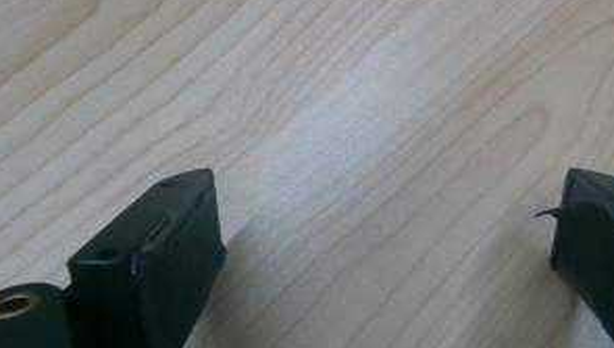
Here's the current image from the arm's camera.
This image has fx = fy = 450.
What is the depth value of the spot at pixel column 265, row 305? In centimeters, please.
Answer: 10.1 centimeters
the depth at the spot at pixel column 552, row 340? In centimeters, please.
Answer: 9.0 centimeters
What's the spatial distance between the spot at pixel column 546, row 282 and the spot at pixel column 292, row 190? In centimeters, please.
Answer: 6.4 centimeters
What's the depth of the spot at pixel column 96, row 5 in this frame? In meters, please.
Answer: 0.153 meters
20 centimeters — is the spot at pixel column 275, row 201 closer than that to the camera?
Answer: yes
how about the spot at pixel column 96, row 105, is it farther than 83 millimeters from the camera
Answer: yes
